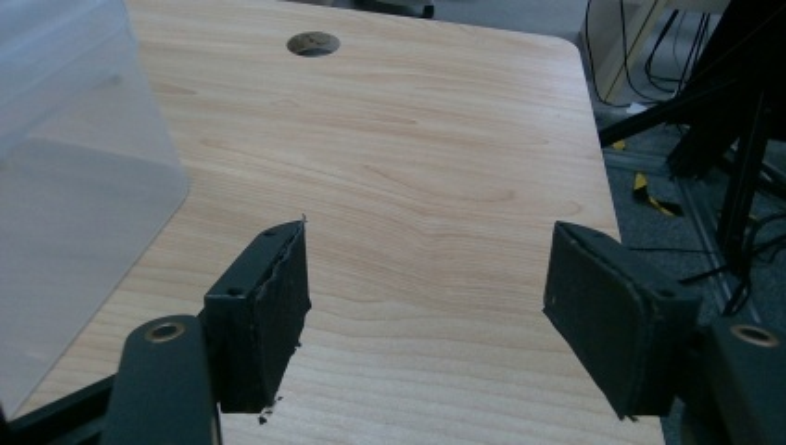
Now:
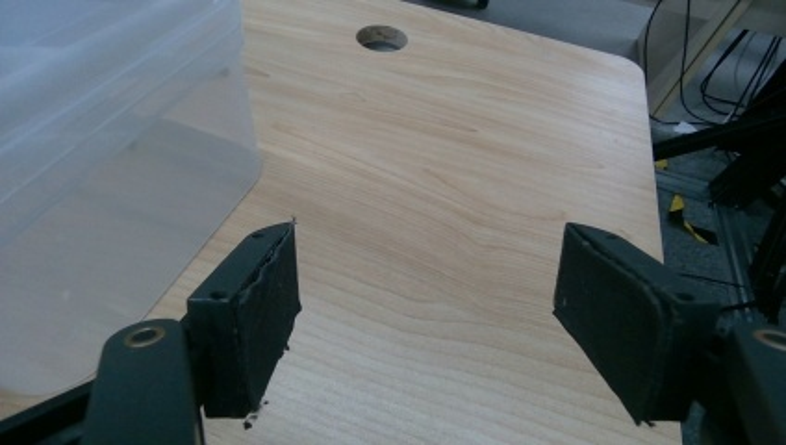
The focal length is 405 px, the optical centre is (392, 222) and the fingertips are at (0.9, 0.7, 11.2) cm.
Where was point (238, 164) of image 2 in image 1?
[159, 183]
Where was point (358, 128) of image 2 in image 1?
[292, 134]
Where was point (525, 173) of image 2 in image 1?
[469, 157]
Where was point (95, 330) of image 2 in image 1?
out of view
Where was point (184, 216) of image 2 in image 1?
[94, 243]
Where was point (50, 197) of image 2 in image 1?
out of view
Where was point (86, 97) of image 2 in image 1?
out of view
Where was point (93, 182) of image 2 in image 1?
out of view
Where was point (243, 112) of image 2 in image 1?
[156, 127]
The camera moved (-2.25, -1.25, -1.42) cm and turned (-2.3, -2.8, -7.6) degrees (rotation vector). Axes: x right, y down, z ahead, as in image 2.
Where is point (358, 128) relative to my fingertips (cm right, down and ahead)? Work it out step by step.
In image 1: (292, 134)
Lens distortion: small
With the camera's turn undone = (292, 134) rotated by (2.3, 2.8, 7.6) degrees = (325, 107)
Disparity in x = 325 − 358 = -33 px
Pixels from centre = 325 − 392 = -67 px
Depth = (focal length × move right − pixels from centre × move ahead) ÷ disparity = (405 × (-2.25) − (-67) × (-1.42)) ÷ (-33) = (-911.25 − 95.14) ÷ (-33) = -1006.39 ÷ (-33) = 30.5 cm
Right of the camera = (x − centre x) × depth ÷ focal length = (358 − 392) × 30.5 ÷ 405 = -2.6 cm
Down from the camera = (y − centre y) × depth ÷ focal length = (128 − 222) × 30.5 ÷ 405 = -7.1 cm
From the fingertips = (right, down, depth) − fingertips = (-2.6, -7.1, 30.5) − (0.9, 0.7, 11.2) = (-3.5, -7.8, 19.3) cm
Would the fingertips close on that exact spot? no
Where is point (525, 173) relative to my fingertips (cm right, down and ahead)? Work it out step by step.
In image 1: (469, 157)
Lens distortion: small
With the camera's turn undone = (469, 157) rotated by (2.3, 2.8, 7.6) degrees = (499, 152)
Disparity in x = 499 − 525 = -26 px
Pixels from centre = 499 − 392 = 107 px
Depth = (focal length × move right − pixels from centre × move ahead) ÷ disparity = (405 × (-2.25) − 107 × (-1.42)) ÷ (-26) = (-911.25 − (-151.94)) ÷ (-26) = -759.31 ÷ (-26) = 29.2 cm
Right of the camera = (x − centre x) × depth ÷ focal length = (525 − 392) × 29.2 ÷ 405 = 9.6 cm
Down from the camera = (y − centre y) × depth ÷ focal length = (173 − 222) × 29.2 ÷ 405 = -3.5 cm
From the fingertips = (right, down, depth) − fingertips = (9.6, -3.5, 29.2) − (0.9, 0.7, 11.2) = (8.7, -4.2, 18.0) cm
Would the fingertips close on that exact spot? no
